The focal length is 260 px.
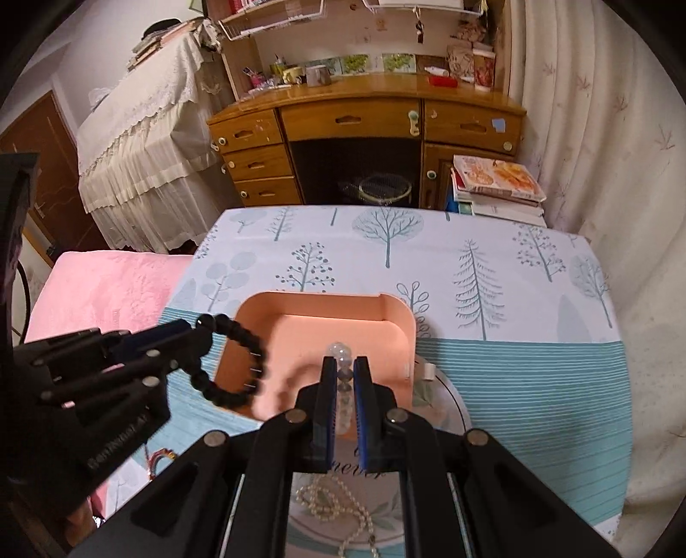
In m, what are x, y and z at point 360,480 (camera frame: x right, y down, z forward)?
(0.014, 0.162, 0.189)

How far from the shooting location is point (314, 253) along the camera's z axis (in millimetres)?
345

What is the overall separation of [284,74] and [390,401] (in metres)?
1.38

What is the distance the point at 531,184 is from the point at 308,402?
0.78 m

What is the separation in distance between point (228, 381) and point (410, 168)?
116.2cm

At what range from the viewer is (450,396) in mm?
220

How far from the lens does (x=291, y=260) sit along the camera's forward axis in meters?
0.34

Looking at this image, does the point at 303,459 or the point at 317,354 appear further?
the point at 317,354

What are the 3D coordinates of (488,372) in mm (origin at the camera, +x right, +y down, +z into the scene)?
(143, 77, 225)

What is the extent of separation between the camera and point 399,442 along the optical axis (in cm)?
7.0

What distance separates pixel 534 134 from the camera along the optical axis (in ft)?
1.82

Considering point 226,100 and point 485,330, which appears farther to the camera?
point 226,100

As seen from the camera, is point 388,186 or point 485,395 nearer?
point 485,395

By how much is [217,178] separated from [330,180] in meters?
0.56

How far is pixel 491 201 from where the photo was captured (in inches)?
22.68

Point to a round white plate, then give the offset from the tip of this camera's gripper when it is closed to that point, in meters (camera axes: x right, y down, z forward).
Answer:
(460,412), offset (0.108, 0.072, 0.081)

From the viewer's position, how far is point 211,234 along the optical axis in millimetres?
414

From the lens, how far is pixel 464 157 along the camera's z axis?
0.63 metres
